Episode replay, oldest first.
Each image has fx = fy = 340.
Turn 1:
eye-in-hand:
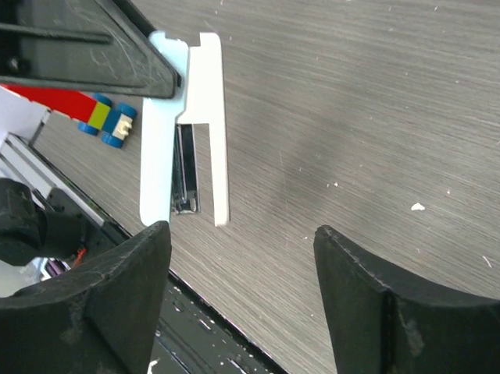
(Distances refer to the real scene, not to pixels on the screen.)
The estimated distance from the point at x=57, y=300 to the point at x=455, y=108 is 33.4 cm.
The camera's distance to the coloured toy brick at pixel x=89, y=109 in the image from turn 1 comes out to 41.8 cm.
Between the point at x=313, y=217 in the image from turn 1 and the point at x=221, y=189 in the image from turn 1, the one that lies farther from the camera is the point at x=313, y=217 in the image from turn 1.
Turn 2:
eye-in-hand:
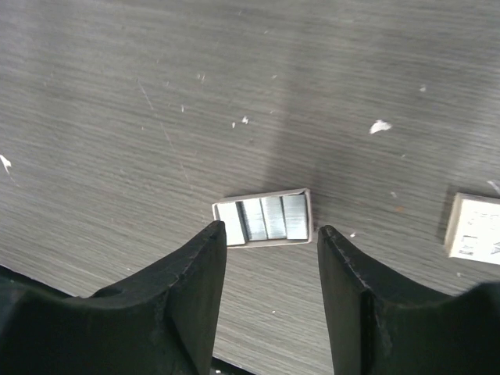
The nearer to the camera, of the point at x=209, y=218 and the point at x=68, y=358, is the point at x=68, y=358.
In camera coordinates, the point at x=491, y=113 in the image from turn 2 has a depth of 15.2 cm.
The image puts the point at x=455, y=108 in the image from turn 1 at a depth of 29.9 cm.
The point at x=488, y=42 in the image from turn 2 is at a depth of 14.6 cm.
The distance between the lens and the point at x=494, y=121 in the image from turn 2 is 15.2 cm.
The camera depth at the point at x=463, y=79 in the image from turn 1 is 30.0 cm.
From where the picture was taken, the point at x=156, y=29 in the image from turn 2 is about 20.4 cm away.
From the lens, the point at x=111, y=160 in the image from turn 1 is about 48.8 cm away.
